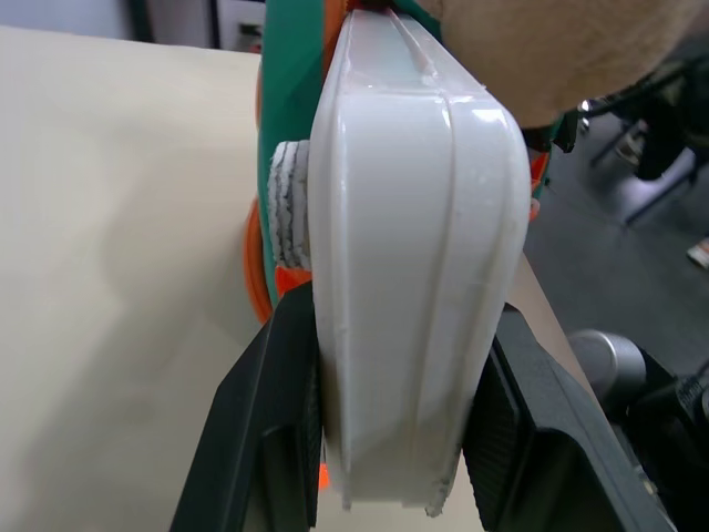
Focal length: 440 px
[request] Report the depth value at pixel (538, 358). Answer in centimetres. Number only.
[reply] 6.3
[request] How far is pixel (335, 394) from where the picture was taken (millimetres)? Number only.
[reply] 64
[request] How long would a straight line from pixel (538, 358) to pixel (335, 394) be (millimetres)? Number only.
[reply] 30
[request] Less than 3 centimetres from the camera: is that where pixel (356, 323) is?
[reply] Nope
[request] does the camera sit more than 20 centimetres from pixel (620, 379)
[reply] Yep
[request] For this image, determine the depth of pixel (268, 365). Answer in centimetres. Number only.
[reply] 6.2
